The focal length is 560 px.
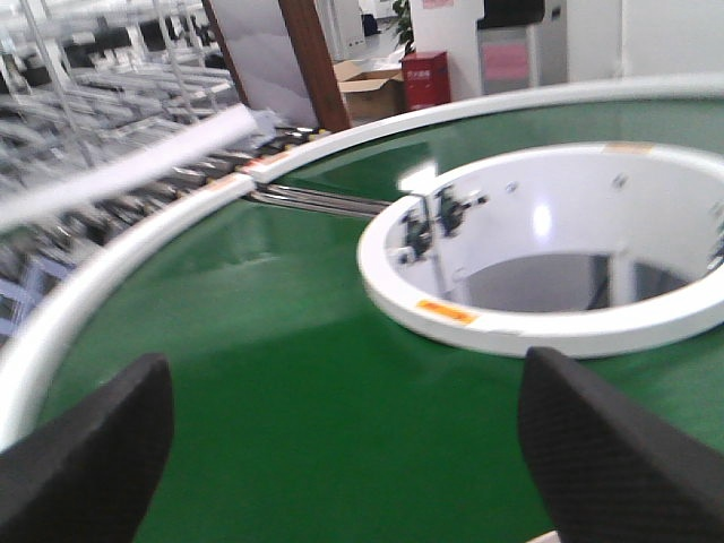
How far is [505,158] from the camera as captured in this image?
3.732ft

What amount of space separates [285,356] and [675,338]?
18.08 inches

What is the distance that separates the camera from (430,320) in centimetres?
69.1

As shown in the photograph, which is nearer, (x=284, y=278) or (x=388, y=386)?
(x=388, y=386)

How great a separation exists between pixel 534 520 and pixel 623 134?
1043mm

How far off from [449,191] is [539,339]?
0.515 meters

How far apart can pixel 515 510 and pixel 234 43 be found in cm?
200.3

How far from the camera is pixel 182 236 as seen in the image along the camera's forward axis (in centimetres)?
121.0

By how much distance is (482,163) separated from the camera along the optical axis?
113.9 cm

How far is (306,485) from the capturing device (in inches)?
21.70

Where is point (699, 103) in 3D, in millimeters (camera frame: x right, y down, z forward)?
(845, -354, 1352)

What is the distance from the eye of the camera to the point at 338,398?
0.650m

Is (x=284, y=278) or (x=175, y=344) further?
(x=284, y=278)

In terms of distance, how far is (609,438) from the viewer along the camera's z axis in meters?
0.086

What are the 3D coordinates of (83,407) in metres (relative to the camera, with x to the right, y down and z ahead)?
(-0.043, 0.025, 0.091)

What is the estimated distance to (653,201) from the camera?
1.020m

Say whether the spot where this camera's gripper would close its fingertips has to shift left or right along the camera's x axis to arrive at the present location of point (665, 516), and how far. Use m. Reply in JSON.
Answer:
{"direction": "right", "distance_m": 0.040}

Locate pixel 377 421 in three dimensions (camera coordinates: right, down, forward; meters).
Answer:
(0.032, 0.185, 0.606)

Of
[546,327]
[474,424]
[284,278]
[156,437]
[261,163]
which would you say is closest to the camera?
[156,437]

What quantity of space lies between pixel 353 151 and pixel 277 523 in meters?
1.143

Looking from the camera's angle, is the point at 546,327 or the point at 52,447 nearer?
the point at 52,447

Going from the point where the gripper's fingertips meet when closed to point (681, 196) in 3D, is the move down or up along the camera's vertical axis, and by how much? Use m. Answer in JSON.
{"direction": "up", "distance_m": 0.123}

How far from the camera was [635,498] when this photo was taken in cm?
7.8

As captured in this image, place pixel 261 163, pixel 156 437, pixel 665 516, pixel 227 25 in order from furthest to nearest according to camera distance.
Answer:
1. pixel 227 25
2. pixel 261 163
3. pixel 156 437
4. pixel 665 516

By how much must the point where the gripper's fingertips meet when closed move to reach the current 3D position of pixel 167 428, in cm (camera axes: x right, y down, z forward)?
(-3.8, 0.7, -0.2)

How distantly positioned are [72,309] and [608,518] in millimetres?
991

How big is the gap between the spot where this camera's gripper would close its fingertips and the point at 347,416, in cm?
52.5
